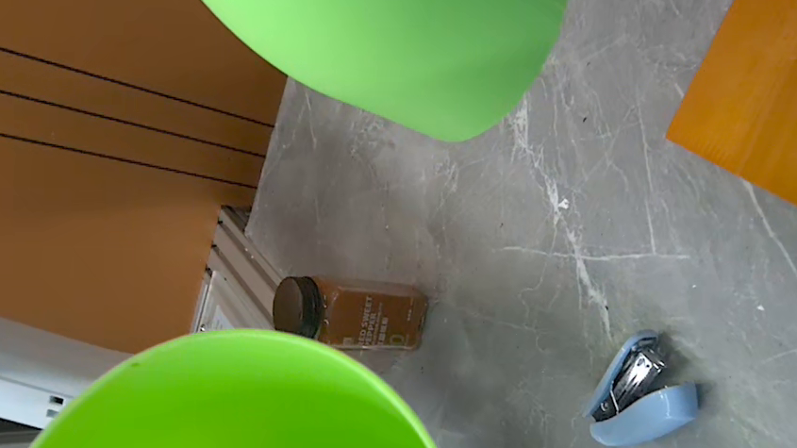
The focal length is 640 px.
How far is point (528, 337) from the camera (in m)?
0.416
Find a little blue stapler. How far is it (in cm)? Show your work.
Location: (638, 411)
Edge pixels: (591, 431), (664, 377)
Span in the image = sqrt((664 - 591)^2 + (431 - 377)^2) = 91 px
Actual span ≈ 4.8 cm
Distance from the camera = focal length * actual span / span in the image = 640 * 4.8 / 91 = 33.8 cm
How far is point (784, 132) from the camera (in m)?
0.289
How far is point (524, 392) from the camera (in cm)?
41.6
